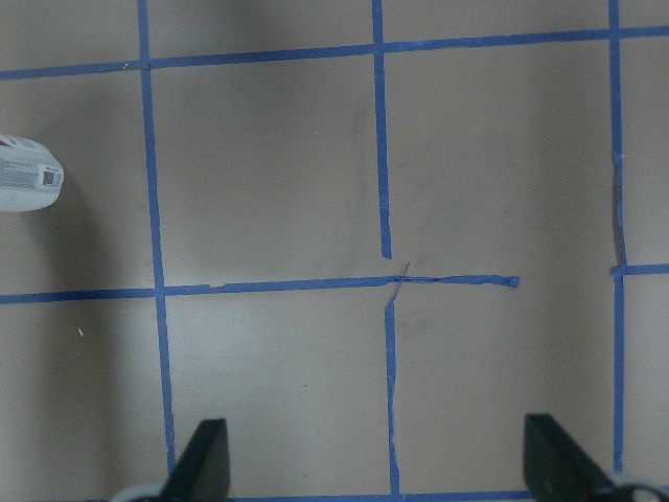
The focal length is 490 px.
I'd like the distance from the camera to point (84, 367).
~52.9 centimeters

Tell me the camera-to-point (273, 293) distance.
~51.5 centimeters

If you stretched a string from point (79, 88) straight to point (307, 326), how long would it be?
~34.8 centimeters

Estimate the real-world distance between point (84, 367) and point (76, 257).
~12.0 centimeters

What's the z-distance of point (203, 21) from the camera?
~50.0 centimeters

